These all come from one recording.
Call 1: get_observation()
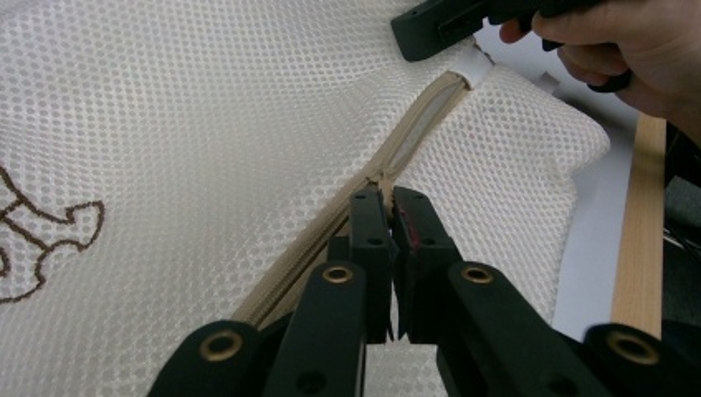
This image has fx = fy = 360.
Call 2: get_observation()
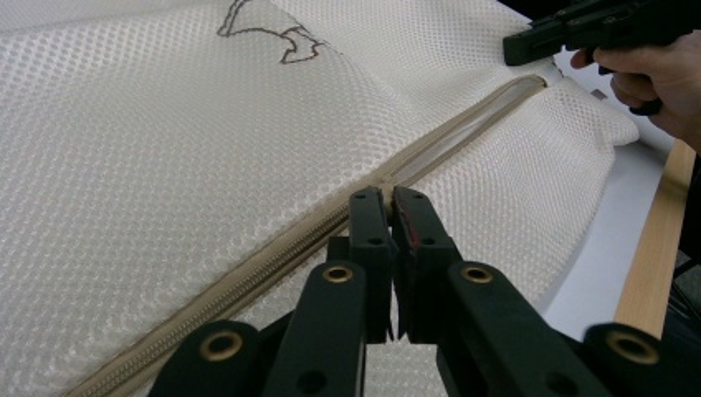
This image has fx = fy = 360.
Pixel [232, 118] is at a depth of 0.18 meters.
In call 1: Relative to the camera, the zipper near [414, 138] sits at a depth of 0.16 meters.
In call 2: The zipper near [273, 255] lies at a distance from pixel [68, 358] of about 0.06 meters.
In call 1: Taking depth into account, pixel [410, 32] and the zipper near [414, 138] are 0.06 meters apart.
